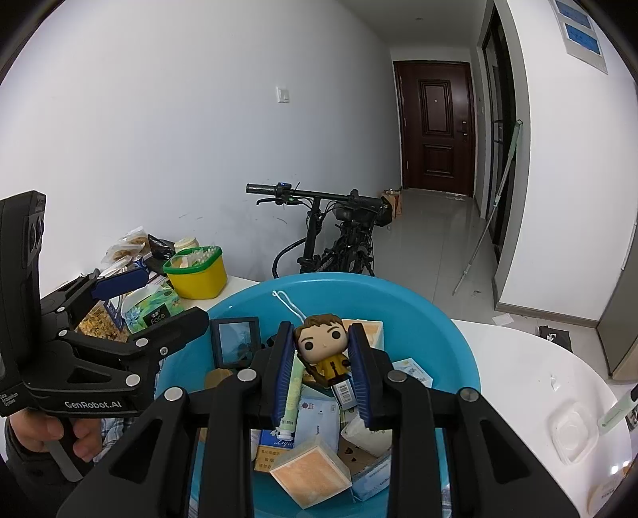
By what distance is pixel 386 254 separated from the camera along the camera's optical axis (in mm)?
2090

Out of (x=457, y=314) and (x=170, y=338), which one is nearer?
(x=170, y=338)

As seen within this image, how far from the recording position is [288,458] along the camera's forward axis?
16.2 centimetres

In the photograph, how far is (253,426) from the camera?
66mm

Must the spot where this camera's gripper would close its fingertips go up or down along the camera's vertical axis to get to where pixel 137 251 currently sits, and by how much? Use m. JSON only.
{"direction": "up", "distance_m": 0.081}

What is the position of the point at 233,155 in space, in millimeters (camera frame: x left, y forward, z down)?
(353, 910, -468)

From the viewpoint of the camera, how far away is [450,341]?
0.767 ft

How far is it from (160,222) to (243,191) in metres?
0.415

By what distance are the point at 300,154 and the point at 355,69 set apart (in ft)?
4.342

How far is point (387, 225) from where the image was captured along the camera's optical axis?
8.519ft

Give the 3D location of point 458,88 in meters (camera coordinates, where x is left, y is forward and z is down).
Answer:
(-2.050, 2.425, -2.613)

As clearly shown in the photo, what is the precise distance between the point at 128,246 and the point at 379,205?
2.816 feet

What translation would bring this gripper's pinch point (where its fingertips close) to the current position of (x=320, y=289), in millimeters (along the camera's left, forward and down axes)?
(-3, 238, -3)

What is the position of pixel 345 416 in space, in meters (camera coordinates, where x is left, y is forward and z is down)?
(-0.030, 0.233, 0.166)

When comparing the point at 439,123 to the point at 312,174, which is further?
the point at 439,123

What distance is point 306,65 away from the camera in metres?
1.135

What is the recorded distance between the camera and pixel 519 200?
1.003 metres

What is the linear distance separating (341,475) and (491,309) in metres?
1.624

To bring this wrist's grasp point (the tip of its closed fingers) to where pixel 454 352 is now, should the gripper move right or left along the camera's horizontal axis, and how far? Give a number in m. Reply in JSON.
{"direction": "right", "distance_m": 0.145}

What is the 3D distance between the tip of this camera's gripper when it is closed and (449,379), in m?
0.181

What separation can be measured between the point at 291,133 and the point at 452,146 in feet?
9.892

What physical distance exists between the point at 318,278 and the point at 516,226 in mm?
1352

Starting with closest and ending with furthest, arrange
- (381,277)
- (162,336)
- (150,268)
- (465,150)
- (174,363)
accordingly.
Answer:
(162,336) → (174,363) → (150,268) → (381,277) → (465,150)

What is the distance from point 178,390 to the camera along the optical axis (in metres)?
0.065

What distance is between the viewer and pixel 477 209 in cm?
283.1

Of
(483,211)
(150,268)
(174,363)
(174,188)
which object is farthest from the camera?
(483,211)

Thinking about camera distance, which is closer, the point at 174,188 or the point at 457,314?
the point at 174,188
